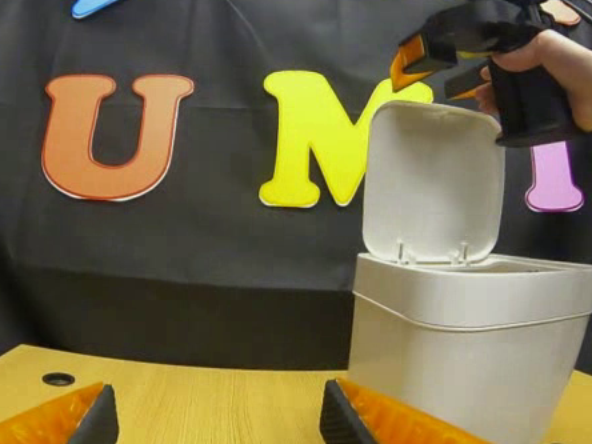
Weighing pixel (464, 295) against pixel (88, 34) for camera distance, the nearer is pixel (464, 295).
Of the two, pixel (532, 394) and pixel (26, 312), the farther is pixel (26, 312).
From the camera's viewpoint, the closer of pixel (475, 312) and pixel (470, 246) is pixel (475, 312).
The distance from the camera to pixel (340, 155) is 782 millimeters.
